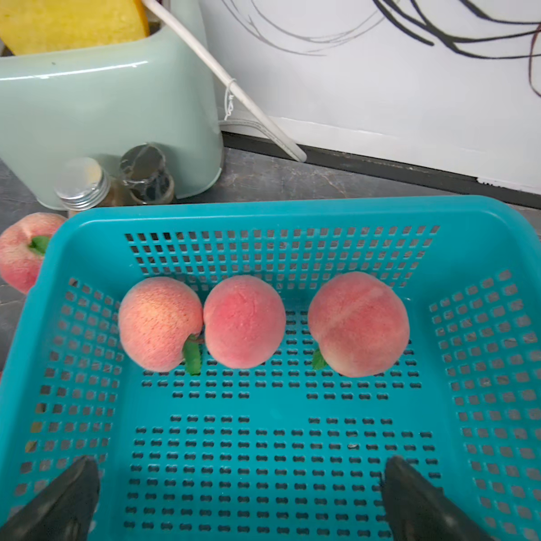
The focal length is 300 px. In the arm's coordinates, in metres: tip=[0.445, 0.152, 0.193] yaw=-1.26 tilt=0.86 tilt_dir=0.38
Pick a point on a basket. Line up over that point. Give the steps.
Basket: pixel (253, 453)
Going straight down, the gripper lands at: (257, 417)
Offset right in the image: about -0.003 m
Offset up in the image: about -0.026 m
Image right, in the arm's axes = (cos(yaw), sin(yaw)) = (cos(-1.26), sin(-1.26)) = (0.306, -0.952)
Image up, in the arm's axes = (-sin(yaw), cos(yaw)) = (0.952, 0.306)
Move = offset right * image right + offset up * image up = -0.003 * (0.306, -0.952) + (-0.026) * (0.952, 0.306) = (-0.026, -0.005) m
Goal = tip + move = (0.445, 0.152) + (-0.026, -0.005) = (0.419, 0.147) m
Length of the move = sqrt((-0.026)^2 + (-0.005)^2) = 0.026 m
Lined up before moving (within 0.02 m)? 0.026 >= 0.02, so no
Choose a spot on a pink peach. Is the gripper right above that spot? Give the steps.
Pink peach: pixel (21, 243)
Going straight down, the gripper lands at: (257, 417)
Offset right in the image: about -0.216 m
Offset up in the image: about 0.136 m
Image right, in the arm's axes = (cos(yaw), sin(yaw)) = (cos(-1.26), sin(-1.26)) = (0.306, -0.952)
Image up, in the arm's axes = (-sin(yaw), cos(yaw)) = (0.952, 0.306)
Move = offset right * image right + offset up * image up = -0.216 * (0.306, -0.952) + 0.136 * (0.952, 0.306) = (0.063, 0.247) m
Goal = tip + move = (0.445, 0.152) + (0.063, 0.247) = (0.508, 0.399) m
Length of the move = sqrt(0.063^2 + 0.247^2) = 0.255 m
Lined up (within 0.02 m)? 0.255 >= 0.02, so no
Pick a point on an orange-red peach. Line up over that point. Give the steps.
Orange-red peach: pixel (244, 309)
Going straight down, the gripper lands at: (257, 417)
Offset right in the image: about -0.007 m
Offset up in the image: about 0.073 m
Image right, in the arm's axes = (cos(yaw), sin(yaw)) = (cos(-1.26), sin(-1.26)) = (0.306, -0.952)
Image up, in the arm's axes = (-sin(yaw), cos(yaw)) = (0.952, 0.306)
Move = offset right * image right + offset up * image up = -0.007 * (0.306, -0.952) + 0.073 * (0.952, 0.306) = (0.067, 0.029) m
Goal = tip + move = (0.445, 0.152) + (0.067, 0.029) = (0.512, 0.181) m
Length of the move = sqrt(0.067^2 + 0.029^2) = 0.073 m
Lined up before moving (within 0.02 m)? 0.073 >= 0.02, so no
